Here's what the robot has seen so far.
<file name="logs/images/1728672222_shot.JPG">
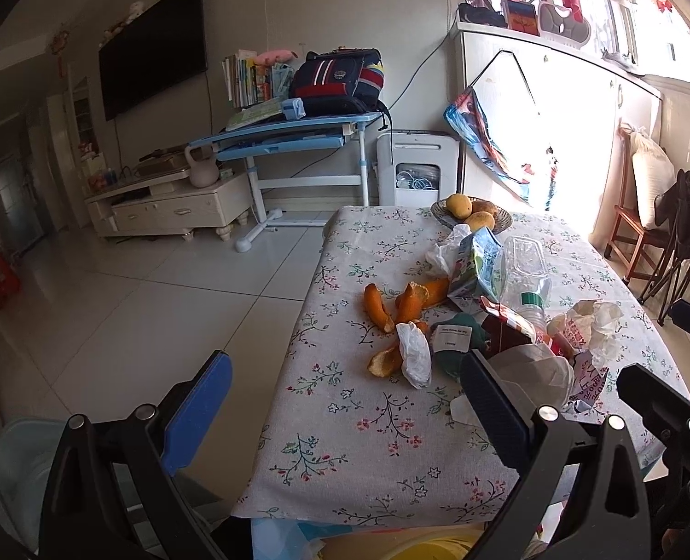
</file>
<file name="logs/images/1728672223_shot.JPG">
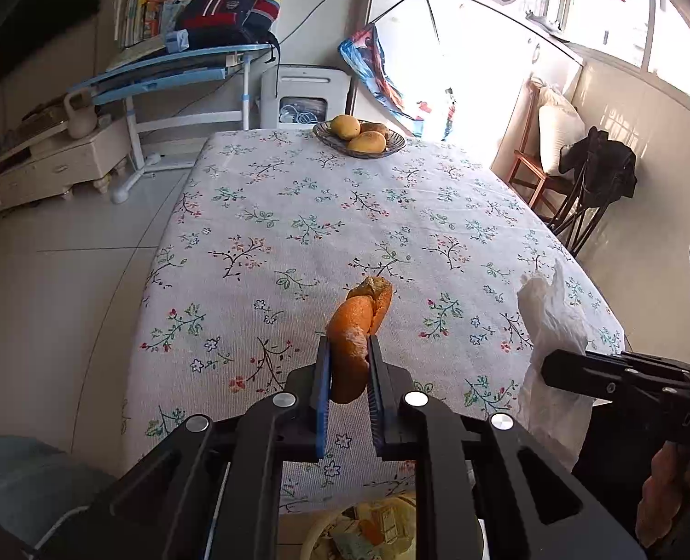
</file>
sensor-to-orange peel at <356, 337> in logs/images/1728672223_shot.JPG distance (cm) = 11.0
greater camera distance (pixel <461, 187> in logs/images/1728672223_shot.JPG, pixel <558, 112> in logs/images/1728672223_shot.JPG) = pixel <558, 112> in logs/images/1728672223_shot.JPG
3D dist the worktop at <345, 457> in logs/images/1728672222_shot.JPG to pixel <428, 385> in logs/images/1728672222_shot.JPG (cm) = 9.4
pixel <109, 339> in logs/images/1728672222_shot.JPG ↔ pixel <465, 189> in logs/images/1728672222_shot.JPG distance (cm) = 169.4
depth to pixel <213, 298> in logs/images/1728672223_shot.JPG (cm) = 19.2
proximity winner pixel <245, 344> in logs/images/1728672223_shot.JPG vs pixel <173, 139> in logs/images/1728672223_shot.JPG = pixel <245, 344> in logs/images/1728672223_shot.JPG
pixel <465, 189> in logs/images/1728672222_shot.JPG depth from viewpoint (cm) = 113.1
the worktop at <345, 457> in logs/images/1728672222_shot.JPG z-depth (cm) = 18.4
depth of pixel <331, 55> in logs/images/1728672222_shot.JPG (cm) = 82.7
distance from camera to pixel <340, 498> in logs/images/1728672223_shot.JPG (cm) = 12.5
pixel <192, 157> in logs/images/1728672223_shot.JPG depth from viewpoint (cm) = 118.3
